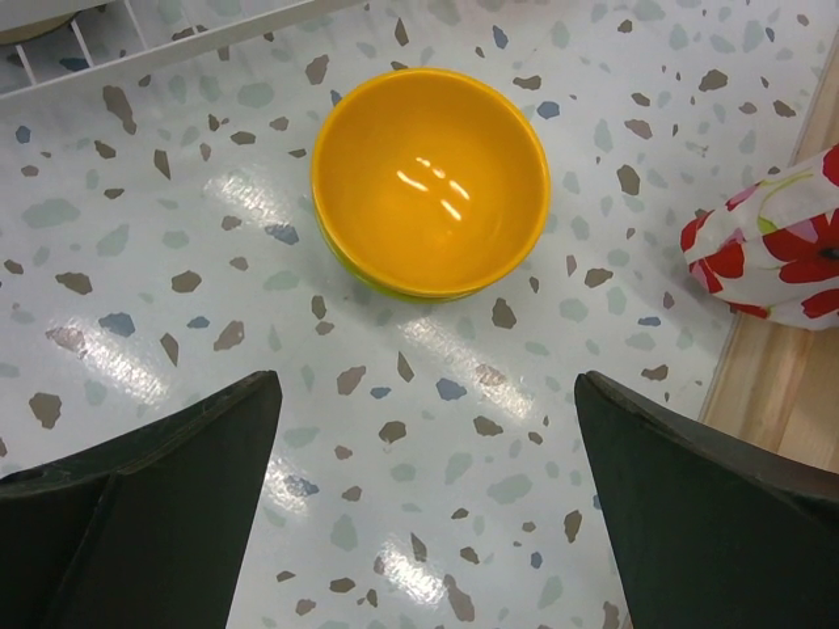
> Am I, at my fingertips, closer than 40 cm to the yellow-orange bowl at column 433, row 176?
yes
